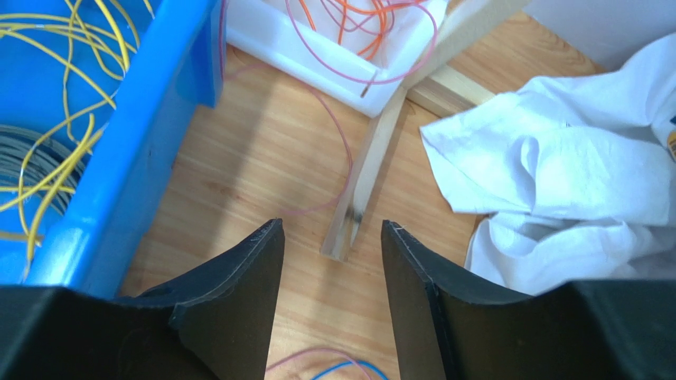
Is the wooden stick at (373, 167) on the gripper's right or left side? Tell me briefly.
Right, judging by the image.

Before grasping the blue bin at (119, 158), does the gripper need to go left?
yes

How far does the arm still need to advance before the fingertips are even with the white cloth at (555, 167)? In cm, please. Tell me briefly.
Around 7.4 cm forward.

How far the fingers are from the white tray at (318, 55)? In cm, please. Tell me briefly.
It's 10.6 cm.

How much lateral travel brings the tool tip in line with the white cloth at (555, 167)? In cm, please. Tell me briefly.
Approximately 15.0 cm right.

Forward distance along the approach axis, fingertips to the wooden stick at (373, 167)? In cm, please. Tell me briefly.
About 6.8 cm, forward only.

